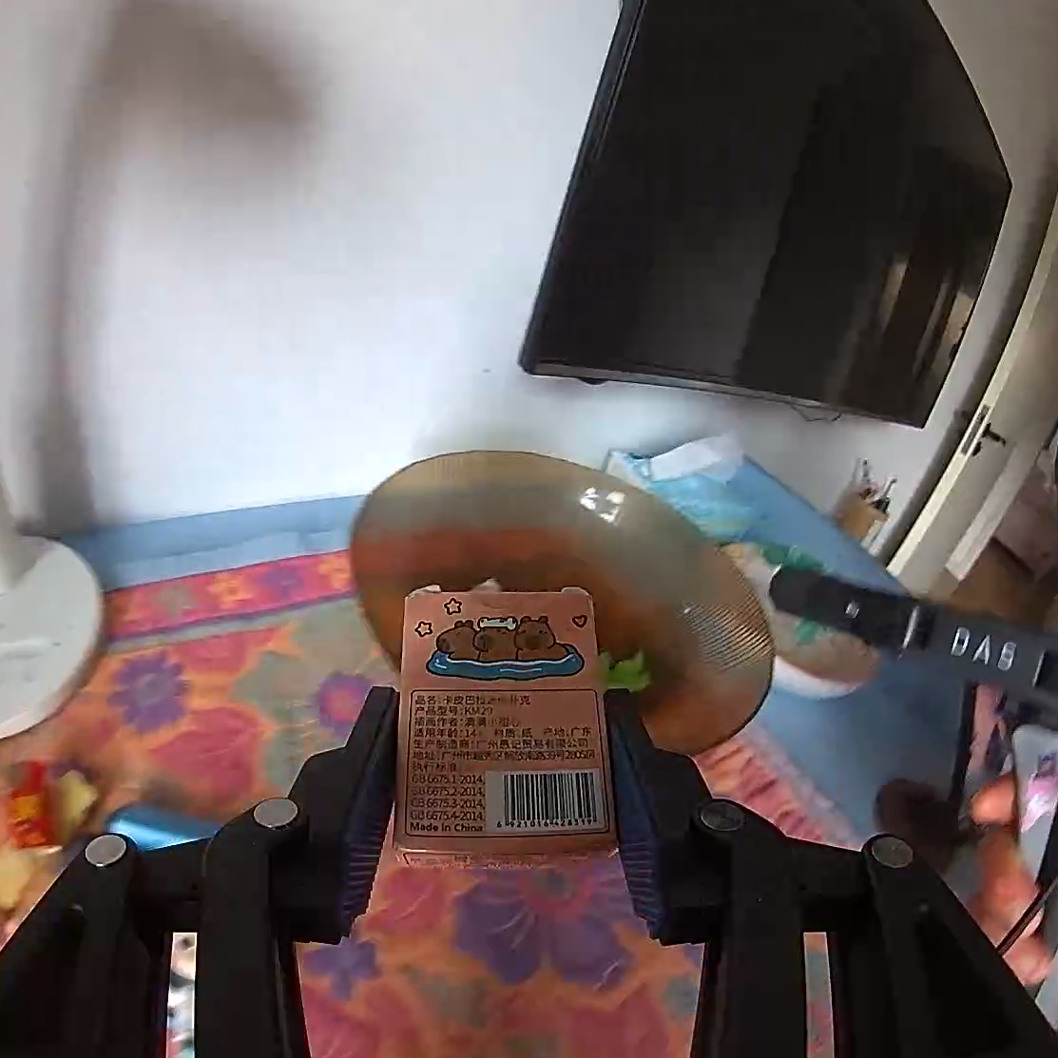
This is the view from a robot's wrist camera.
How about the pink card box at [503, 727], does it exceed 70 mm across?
no
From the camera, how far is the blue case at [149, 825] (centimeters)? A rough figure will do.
20 cm, roughly.
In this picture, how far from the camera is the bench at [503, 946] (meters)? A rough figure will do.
0.22 m.
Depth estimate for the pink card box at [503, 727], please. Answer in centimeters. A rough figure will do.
Estimated at 10 cm.
